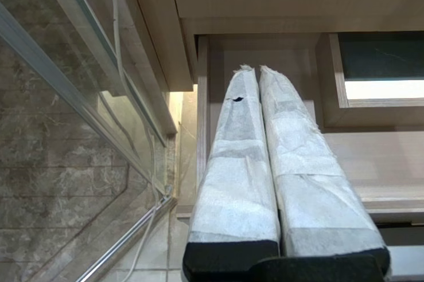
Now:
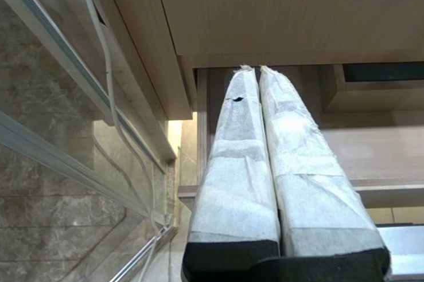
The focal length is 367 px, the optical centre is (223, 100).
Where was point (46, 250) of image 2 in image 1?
[49, 218]
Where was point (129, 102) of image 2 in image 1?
[133, 65]
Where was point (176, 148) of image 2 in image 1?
[177, 123]
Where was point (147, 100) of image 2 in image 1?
[150, 63]
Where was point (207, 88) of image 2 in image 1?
[208, 56]
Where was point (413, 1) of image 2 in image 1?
out of view
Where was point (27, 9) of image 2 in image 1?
out of view
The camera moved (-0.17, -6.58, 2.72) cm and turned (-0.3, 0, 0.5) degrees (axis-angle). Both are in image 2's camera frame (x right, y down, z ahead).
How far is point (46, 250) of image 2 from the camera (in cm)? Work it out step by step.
In image 1: (49, 218)
Lens distortion: small
With the camera's turn undone = (49, 218) rotated by (0.3, 0, -0.5) degrees = (50, 217)
Shift in y = 217 - 250 = -33 px
Pixels from centre = 217 - 100 = 117 px
Depth = (focal length * move down - pixels from centre * move ahead) / shift = (367 * (-6.58) - 117 * 2.72) / (-33) = (-2414.86 - 318.24) / (-33) = -2733.1 / (-33) = 82.8 cm
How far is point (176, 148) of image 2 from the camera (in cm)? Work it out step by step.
In image 1: (177, 123)
Lens distortion: small
With the camera's turn undone = (177, 123) rotated by (0.3, 0, -0.5) degrees = (177, 121)
Shift in y = 121 - 148 = -27 px
Pixels from centre = 121 - 100 = 21 px
Depth = (focal length * move down - pixels from centre * move ahead) / shift = (367 * (-6.58) - 21 * 2.72) / (-27) = (-2414.86 - 57.12) / (-27) = -2471.98 / (-27) = 91.6 cm
